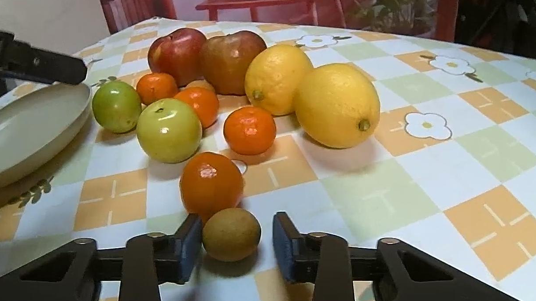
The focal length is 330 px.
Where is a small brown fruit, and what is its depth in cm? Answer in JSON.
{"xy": [231, 240], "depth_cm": 14.5}
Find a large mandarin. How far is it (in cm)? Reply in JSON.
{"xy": [212, 185], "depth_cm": 17.4}
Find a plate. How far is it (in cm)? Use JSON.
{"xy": [13, 135], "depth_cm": 33.0}
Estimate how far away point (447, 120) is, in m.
0.226
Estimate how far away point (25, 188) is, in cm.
24.7
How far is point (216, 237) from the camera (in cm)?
14.6
